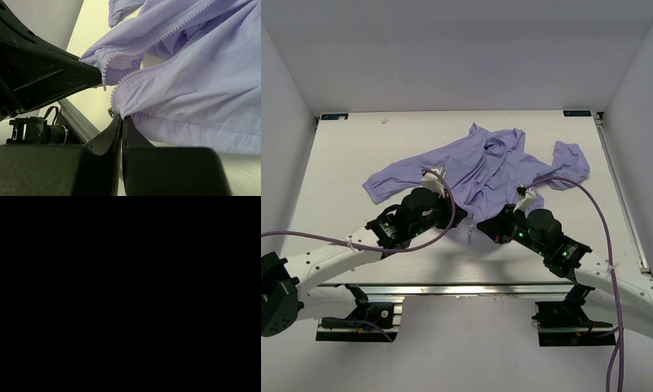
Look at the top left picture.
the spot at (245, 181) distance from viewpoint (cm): 18.6
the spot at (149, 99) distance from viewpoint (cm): 15.8
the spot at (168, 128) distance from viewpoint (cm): 19.0
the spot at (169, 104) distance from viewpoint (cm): 17.8
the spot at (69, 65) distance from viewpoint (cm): 14.2
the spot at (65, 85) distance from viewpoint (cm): 15.1
